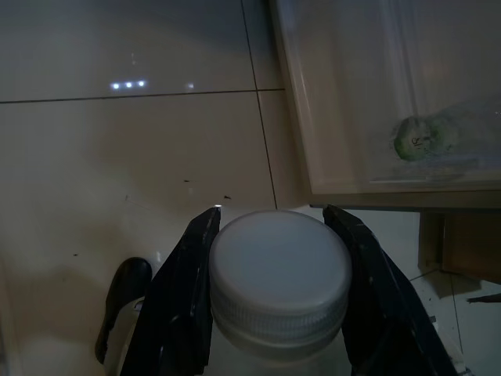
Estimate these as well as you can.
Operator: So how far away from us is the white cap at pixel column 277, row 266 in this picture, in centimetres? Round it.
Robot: 7cm
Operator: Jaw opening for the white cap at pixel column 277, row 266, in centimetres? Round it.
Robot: 3cm
